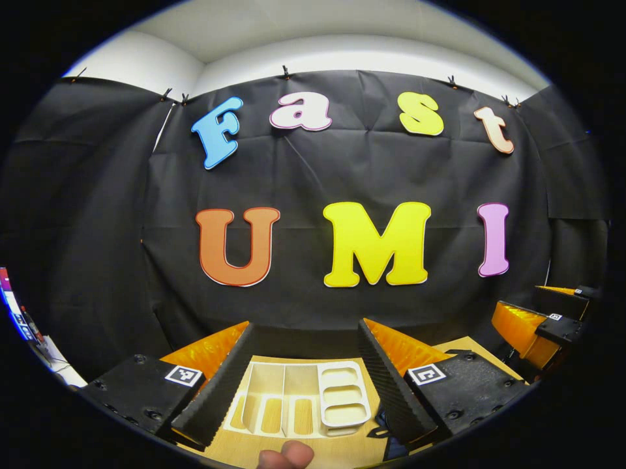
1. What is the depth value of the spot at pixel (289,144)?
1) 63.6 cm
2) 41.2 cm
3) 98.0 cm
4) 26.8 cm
1)
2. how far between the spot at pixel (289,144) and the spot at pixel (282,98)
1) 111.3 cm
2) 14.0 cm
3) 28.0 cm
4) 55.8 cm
3)
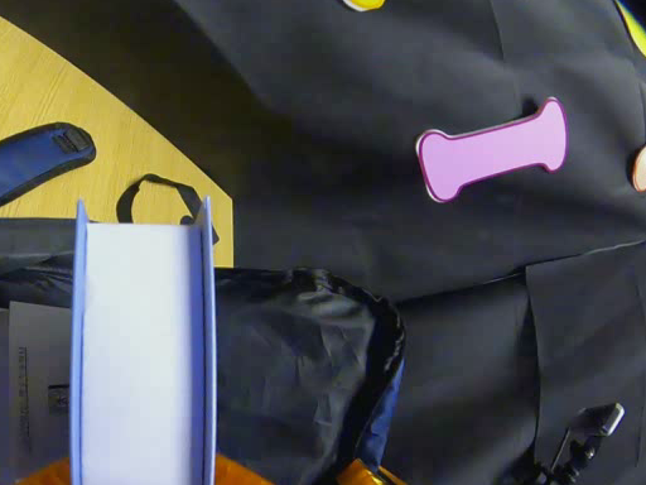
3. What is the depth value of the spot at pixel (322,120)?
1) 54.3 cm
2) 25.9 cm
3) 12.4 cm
1)
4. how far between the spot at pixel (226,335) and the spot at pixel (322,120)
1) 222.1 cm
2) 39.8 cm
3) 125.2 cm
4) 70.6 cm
2)
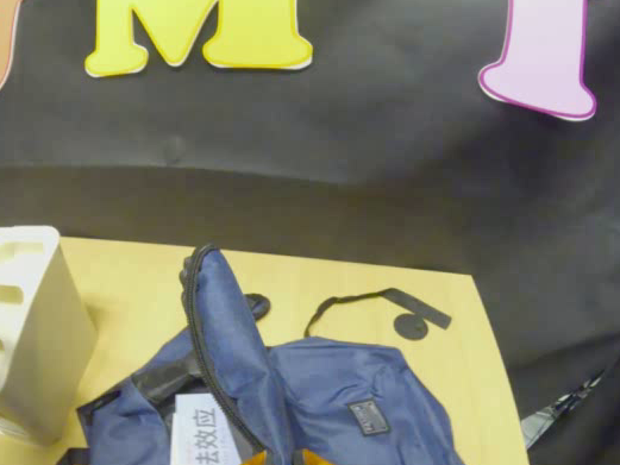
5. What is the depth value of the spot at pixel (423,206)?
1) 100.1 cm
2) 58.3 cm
2)
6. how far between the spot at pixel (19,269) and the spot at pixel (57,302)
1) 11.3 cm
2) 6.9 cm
2)
